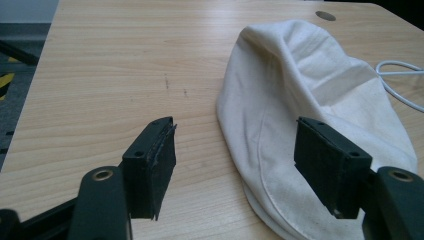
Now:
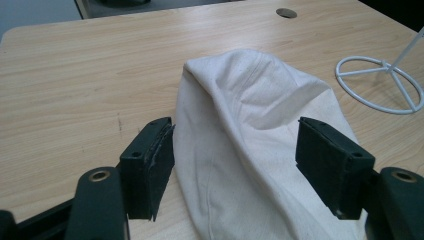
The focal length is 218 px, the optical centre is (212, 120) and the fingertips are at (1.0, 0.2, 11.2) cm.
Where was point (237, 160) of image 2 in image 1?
[290, 121]
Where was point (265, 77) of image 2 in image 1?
[321, 51]
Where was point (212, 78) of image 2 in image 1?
[280, 36]
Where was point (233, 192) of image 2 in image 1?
[285, 149]
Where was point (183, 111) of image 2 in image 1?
[235, 75]
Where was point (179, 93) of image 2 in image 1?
[231, 58]
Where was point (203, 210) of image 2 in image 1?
[253, 163]
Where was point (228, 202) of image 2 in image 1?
[281, 156]
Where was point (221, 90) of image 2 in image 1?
[288, 49]
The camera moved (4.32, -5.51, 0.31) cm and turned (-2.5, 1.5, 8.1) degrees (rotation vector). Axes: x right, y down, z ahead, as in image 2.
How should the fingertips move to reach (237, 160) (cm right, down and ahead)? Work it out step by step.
In image 1: (290, 121)
Lens distortion: small
Without the rotation = (290, 121) rotated by (2.5, -1.5, -8.1) degrees = (282, 101)
Shift in y = 101 − 160 = -59 px
Pixels from centre = 101 − 120 = -19 px
Depth = (focal length × move down − pixels from centre × move ahead) / shift = (218 × (-5.51) − (-19) × 0.31) / (-59) = (-1201.18 − (-5.89)) / (-59) = -1195.29 / (-59) = 20.3 cm
Right of the camera = (x − centre x) × depth / focal length = (237 − 212) × 20.3 / 218 = 2.3 cm
Down from the camera = (y − centre y) × depth / focal length = (160 − 120) × 20.3 / 218 = 3.7 cm
From the fingertips = (right, down, depth) − fingertips = (2.3, 3.7, 20.3) − (1.0, 0.2, 11.2) = (1.3, 3.5, 9.1) cm
Between the fingers? no
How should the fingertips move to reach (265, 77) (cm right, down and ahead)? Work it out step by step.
In image 1: (321, 51)
Lens distortion: small
Without the rotation = (321, 51) rotated by (2.5, -1.5, -8.1) degrees = (304, 27)
Shift in y = 27 − 77 = -50 px
Pixels from centre = 27 − 120 = -93 px
Depth = (focal length × move down − pixels from centre × move ahead) / shift = (218 × (-5.51) − (-93) × 0.31) / (-50) = (-1201.18 − (-28.83)) / (-50) = -1172.35 / (-50) = 23.4 cm
Right of the camera = (x − centre x) × depth / focal length = (265 − 212) × 23.4 / 218 = 5.7 cm
Down from the camera = (y − centre y) × depth / focal length = (77 − 120) × 23.4 / 218 = -4.6 cm
From the fingertips = (right, down, depth) − fingertips = (5.7, -4.6, 23.4) − (1.0, 0.2, 11.2) = (4.7, -4.8, 12.2) cm
Between the fingers? no
